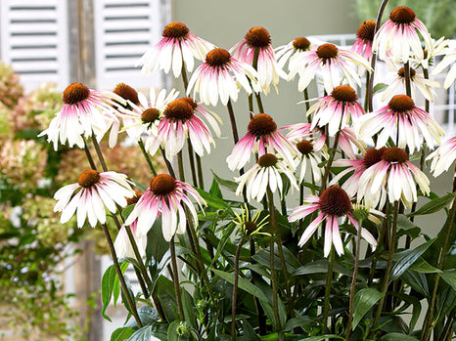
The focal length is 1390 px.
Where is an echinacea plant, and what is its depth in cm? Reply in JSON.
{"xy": [301, 316], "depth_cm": 138.6}
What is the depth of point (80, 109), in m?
1.299
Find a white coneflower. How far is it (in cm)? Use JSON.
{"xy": [400, 124], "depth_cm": 127.3}
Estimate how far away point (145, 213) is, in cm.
128.0
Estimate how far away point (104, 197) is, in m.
1.291
